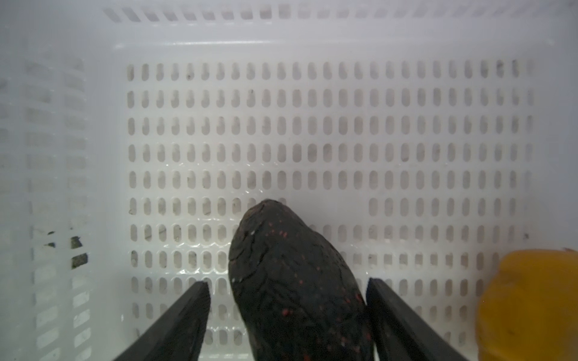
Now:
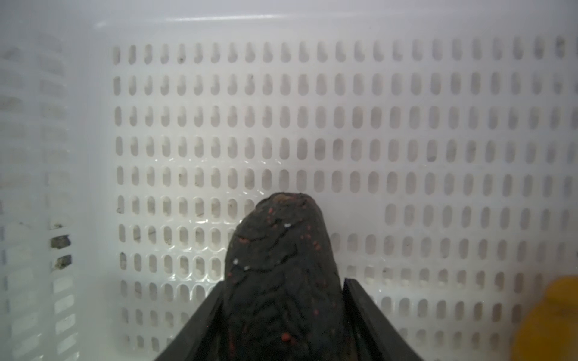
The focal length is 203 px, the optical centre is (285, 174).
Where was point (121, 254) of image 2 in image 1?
[133, 252]
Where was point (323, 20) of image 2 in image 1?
[312, 45]
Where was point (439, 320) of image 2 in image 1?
[417, 296]
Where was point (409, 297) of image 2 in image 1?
[391, 278]
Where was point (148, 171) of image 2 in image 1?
[159, 175]
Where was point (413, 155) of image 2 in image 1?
[390, 157]
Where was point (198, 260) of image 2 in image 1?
[205, 255]
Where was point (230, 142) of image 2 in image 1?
[234, 148]
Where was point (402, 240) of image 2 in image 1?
[383, 229]
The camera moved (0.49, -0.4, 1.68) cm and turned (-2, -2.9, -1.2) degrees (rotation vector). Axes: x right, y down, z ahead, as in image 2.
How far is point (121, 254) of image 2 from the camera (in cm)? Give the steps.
Match in image 1: (133, 252)
Lens distortion: small
With the camera's turn undone = (133, 252) rotated by (2, 2.9, 1.2) degrees = (149, 238)
Disparity in x = 149 − 121 = 28 px
Pixels from centre = 149 − 285 = -136 px
Depth = (focal length × move right − pixels from centre × move ahead) / disparity = (203 × 0.49 − (-136) × 1.68) / 28 = (99.47 − (-228.48)) / 28 = 327.95 / 28 = 11.7 cm
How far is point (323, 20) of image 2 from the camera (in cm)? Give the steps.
Match in image 1: (312, 45)
Lens distortion: small, but non-square pixels can throw off triangulation
Depth by eye ≈ 10.6 cm
